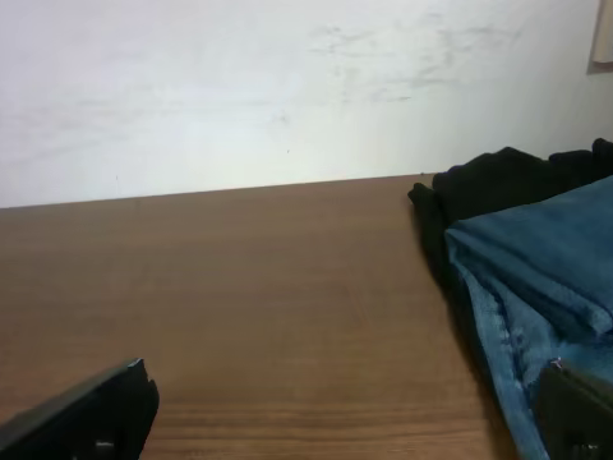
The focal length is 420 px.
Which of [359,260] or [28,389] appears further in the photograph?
[359,260]

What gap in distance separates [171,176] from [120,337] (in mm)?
322

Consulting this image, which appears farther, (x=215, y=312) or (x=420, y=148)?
(x=420, y=148)

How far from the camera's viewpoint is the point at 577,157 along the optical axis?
510 millimetres

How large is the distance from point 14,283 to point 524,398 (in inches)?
20.02

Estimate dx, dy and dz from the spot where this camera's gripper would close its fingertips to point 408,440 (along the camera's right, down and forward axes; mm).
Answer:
(55, 96, 158)

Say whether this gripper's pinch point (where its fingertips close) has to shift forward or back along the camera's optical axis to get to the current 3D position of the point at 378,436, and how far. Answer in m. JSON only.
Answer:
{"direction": "forward", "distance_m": 0.164}

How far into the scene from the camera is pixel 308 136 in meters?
0.597

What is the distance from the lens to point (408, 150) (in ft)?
1.957

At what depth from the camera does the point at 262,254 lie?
465 mm

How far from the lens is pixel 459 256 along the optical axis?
377 millimetres

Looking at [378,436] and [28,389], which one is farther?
[28,389]

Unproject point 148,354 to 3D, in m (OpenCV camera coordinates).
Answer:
(-0.128, 0.102, 0.351)

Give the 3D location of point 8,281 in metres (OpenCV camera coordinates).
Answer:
(-0.325, 0.057, 0.480)

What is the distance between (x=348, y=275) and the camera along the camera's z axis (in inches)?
16.16

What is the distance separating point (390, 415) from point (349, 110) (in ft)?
1.385

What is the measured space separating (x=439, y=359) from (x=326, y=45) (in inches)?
16.54

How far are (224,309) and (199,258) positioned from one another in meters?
0.102

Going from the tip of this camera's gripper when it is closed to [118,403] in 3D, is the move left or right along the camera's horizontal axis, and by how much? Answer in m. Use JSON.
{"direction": "left", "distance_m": 0.046}

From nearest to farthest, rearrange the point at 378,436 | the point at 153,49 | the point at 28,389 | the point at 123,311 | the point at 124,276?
the point at 378,436
the point at 28,389
the point at 123,311
the point at 124,276
the point at 153,49

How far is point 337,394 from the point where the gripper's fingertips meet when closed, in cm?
21.1

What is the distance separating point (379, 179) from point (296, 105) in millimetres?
158

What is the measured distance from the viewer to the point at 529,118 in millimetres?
562

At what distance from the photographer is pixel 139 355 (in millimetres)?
351

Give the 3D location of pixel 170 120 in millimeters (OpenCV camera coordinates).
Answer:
(-190, -154, 602)

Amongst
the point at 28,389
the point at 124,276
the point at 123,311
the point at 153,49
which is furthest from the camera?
the point at 153,49

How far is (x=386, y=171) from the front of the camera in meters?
0.613
